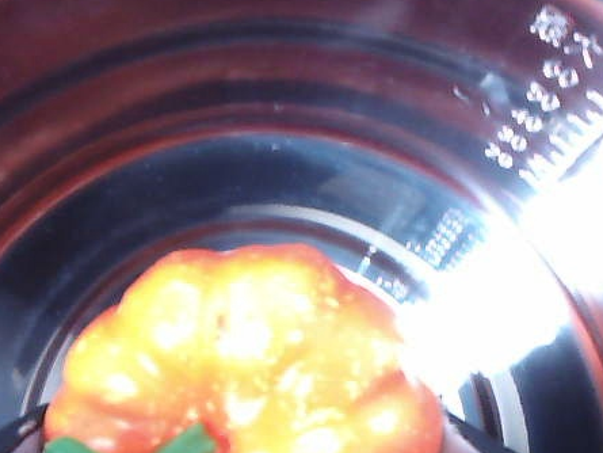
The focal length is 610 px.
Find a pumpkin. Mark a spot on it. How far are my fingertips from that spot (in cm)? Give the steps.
Where the fingertips would meet: at (240, 421), depth ≈ 13.4 cm
Pumpkin: at (244, 434), depth ≈ 11.2 cm
Forward = object depth − fingertip depth = 11.2 − 13.4 = -2.2 cm
Right of the fingertips ≈ 0.1 cm
Down from the fingertips ≈ -0.2 cm
Total distance = √(forward² + right² + down²) = √((-2.2)² + 0.1² + (-0.2)²) = 2.2 cm
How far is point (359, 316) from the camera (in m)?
0.117
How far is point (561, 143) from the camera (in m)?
0.138
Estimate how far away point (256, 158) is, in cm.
17.8
